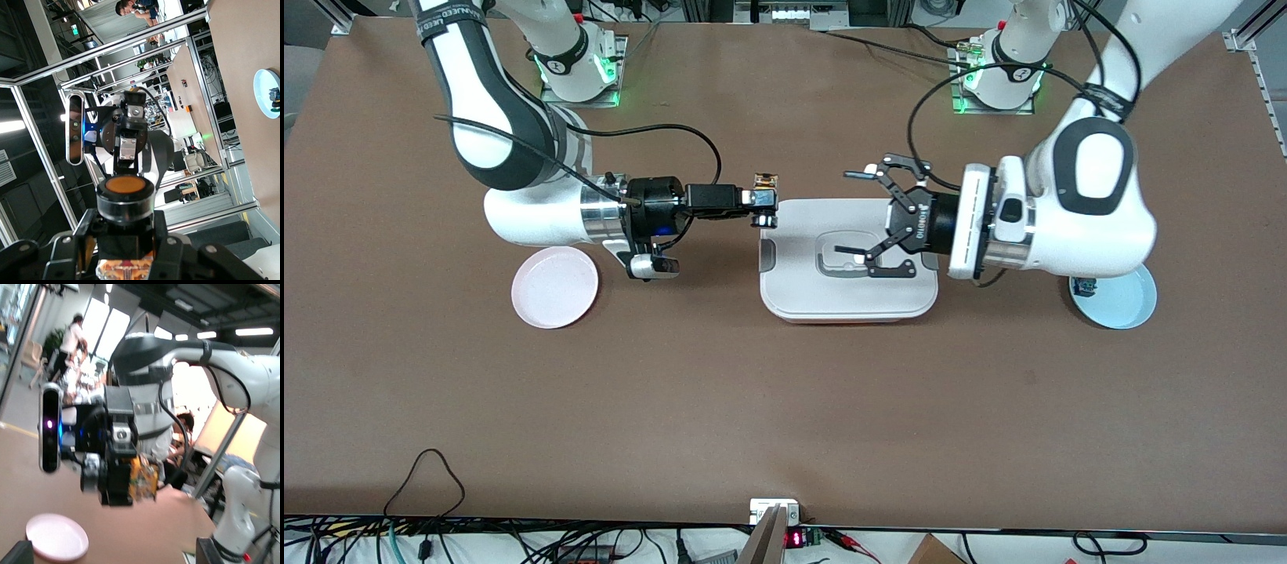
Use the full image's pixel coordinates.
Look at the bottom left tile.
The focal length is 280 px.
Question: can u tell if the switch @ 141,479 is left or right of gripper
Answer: Right.

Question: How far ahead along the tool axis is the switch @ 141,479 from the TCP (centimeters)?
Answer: 19.7 centimeters.

